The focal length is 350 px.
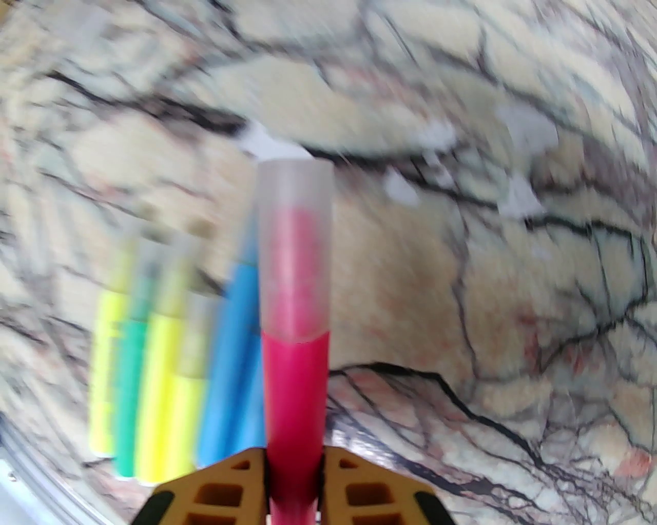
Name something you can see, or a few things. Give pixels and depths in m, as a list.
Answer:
- pink pen [295,390]: 0.070 m

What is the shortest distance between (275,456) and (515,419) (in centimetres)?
11.6

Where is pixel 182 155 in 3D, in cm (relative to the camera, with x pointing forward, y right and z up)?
(14.9, -5.3, 5.2)

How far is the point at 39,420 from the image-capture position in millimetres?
170

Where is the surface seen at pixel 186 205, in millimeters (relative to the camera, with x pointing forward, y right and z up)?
(148, -49, 27)

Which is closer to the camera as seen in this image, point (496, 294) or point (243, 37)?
point (496, 294)

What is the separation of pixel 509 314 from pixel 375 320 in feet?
0.20

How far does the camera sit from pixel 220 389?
0.13m

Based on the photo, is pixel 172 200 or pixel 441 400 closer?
pixel 441 400

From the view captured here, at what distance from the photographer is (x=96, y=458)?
15.9 centimetres

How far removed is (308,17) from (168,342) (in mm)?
169

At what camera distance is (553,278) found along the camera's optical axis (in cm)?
11.8

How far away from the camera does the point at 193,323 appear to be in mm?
135

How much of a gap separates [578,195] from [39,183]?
0.30 metres

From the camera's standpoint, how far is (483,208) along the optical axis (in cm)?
12.5

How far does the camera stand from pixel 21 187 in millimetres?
174

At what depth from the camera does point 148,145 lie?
0.15 metres
